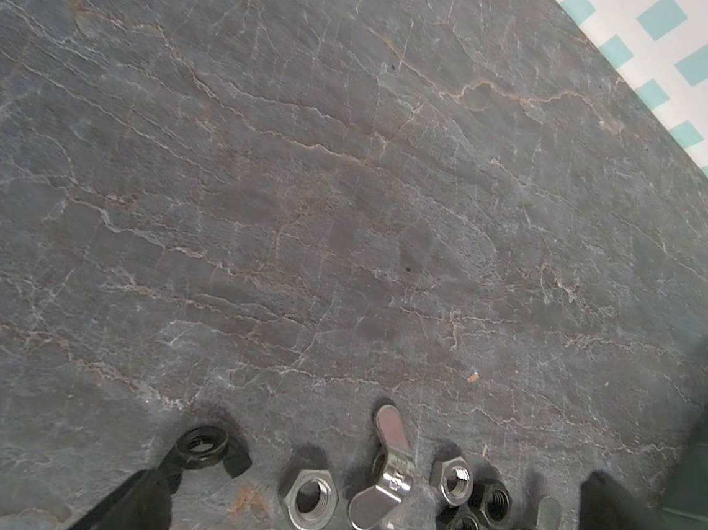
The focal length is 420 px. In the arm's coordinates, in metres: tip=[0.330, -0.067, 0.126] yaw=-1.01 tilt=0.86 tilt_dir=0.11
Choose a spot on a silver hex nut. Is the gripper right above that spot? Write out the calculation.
Silver hex nut: pixel (310, 490)
Spot straight below the gripper: (256, 444)
Error right in the picture ≈ 0.027 m
Error up in the picture ≈ -0.021 m
Picture right, in the arm's axes = (cos(yaw), sin(yaw)) = (cos(-1.01), sin(-1.01)) = (0.532, -0.847)
Picture up, in the arm's axes = (-sin(yaw), cos(yaw)) = (0.847, 0.532)
Move = error right × picture right + error up × picture up = 0.027 × (0.532, -0.847) + (-0.021) × (0.847, 0.532) = (-0.003, -0.034) m
Target = tip + move = (0.330, -0.067) + (-0.003, -0.034) = (0.327, -0.101) m
Length of the move = √((-0.003)² + (-0.034)²) = 0.034 m
Lined up (within 0.02 m)? 0.034 ≥ 0.02, so no
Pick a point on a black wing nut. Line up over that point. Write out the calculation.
Black wing nut: pixel (206, 449)
Spot straight below the gripper: (256, 444)
Error right in the picture ≈ -0.022 m
Error up in the picture ≈ 0.000 m
Picture right, in the arm's axes = (cos(yaw), sin(yaw)) = (cos(-1.01), sin(-1.01)) = (0.532, -0.847)
Picture up, in the arm's axes = (-sin(yaw), cos(yaw)) = (0.847, 0.532)
Move = error right × picture right + error up × picture up = -0.022 × (0.532, -0.847) + 0.000 × (0.847, 0.532) = (-0.012, 0.019) m
Target = tip + move = (0.330, -0.067) + (-0.012, 0.019) = (0.318, -0.048) m
Length of the move = √((-0.012)² + 0.019²) = 0.022 m
Lined up already (within 0.02 m)? 0.022 ≥ 0.02, so no
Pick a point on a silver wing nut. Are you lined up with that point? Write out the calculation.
Silver wing nut: pixel (383, 480)
Spot straight below the gripper: (256, 444)
Error right in the picture ≈ 0.058 m
Error up in the picture ≈ -0.016 m
Picture right, in the arm's axes = (cos(yaw), sin(yaw)) = (cos(-1.01), sin(-1.01)) = (0.532, -0.847)
Picture up, in the arm's axes = (-sin(yaw), cos(yaw)) = (0.847, 0.532)
Move = error right × picture right + error up × picture up = 0.058 × (0.532, -0.847) + (-0.016) × (0.847, 0.532) = (0.017, -0.058) m
Target = tip + move = (0.330, -0.067) + (0.017, -0.058) = (0.347, -0.125) m
Length of the move = √(0.017² + (-0.058)²) = 0.060 m
Lined up (within 0.02 m)? 0.060 ≥ 0.02, so no
